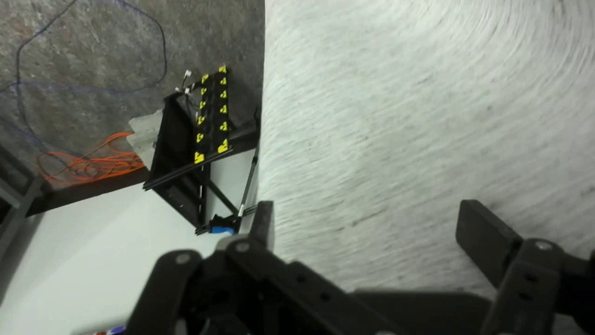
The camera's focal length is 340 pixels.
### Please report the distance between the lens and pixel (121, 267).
154.1 cm

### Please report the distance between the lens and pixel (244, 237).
12.0 cm

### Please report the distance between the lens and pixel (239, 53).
159.7 cm

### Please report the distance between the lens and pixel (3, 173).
180.9 cm

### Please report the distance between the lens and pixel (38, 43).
142.7 cm

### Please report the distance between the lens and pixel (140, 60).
154.2 cm

